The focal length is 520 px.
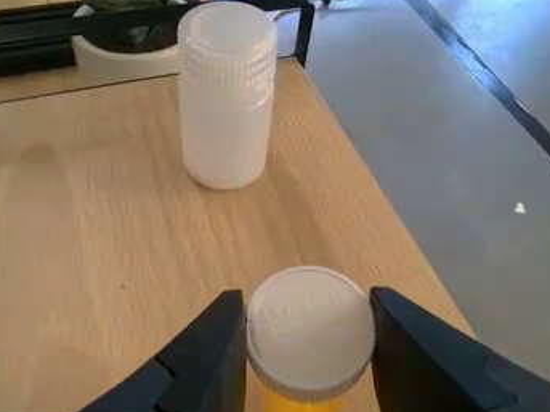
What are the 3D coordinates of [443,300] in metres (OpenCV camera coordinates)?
(0.058, 0.033, 0.180)

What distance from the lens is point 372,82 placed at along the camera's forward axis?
187.3 centimetres

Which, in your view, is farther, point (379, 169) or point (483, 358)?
point (379, 169)

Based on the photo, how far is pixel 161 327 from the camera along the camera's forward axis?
16.1 cm

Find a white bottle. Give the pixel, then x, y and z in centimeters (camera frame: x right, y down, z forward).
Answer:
(226, 96), at (-1.6, -3.5, 16.9)

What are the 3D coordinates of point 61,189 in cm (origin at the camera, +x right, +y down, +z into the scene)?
(-8.0, -0.6, 19.1)

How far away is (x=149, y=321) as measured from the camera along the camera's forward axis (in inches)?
6.39

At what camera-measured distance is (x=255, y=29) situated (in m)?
0.167

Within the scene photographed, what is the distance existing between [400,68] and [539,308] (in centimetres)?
100.4

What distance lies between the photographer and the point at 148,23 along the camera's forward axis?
0.370 meters

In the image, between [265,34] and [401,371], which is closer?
[401,371]

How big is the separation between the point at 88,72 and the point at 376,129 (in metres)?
1.406

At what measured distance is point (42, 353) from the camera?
15.2 cm

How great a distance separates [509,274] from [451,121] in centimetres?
60.7

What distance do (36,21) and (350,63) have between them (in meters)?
1.578

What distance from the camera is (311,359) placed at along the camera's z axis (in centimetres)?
9.6

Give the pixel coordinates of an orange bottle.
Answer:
(303,353)

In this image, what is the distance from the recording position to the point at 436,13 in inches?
87.02

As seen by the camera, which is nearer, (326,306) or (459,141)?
(326,306)
